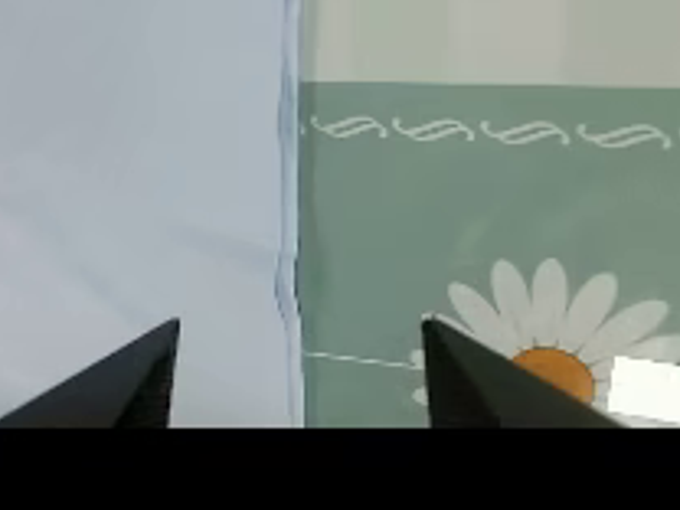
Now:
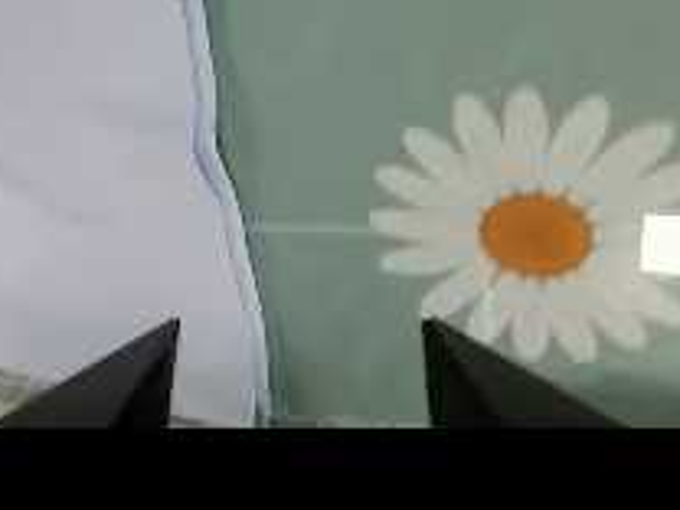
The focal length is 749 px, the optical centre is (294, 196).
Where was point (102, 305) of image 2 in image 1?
hidden
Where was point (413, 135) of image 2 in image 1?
[456, 289]
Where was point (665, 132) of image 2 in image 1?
[661, 309]
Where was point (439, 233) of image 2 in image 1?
hidden
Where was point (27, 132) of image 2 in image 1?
[121, 247]
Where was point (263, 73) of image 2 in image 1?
[336, 223]
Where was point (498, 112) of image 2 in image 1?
[528, 277]
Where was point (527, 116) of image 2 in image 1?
[551, 283]
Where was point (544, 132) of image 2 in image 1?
[563, 297]
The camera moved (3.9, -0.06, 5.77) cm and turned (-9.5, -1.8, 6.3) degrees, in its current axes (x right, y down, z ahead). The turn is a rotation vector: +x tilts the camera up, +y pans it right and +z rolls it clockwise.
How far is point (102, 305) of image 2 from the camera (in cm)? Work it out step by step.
Match in image 1: hidden, so can't triangulate
Estimated depth ≈ 36.8 cm
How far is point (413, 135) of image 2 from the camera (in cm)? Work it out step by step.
Match in image 1: (456, 289)
Lens distortion: small
Corrected for the turn = (456, 289) rotated by (9.5, 1.8, -6.3) degrees = (482, 145)
Shift in x = 482 - 413 = 69 px
Pixels from centre = 482 - 294 = 188 px
Depth = (focal length · move right - pixels from centre · move ahead) / shift = (749 · 3.9 - 188 · 5.77) / 69 = (2921.1 - 1084.76) / 69 = 1836.34 / 69 = 26.6 cm
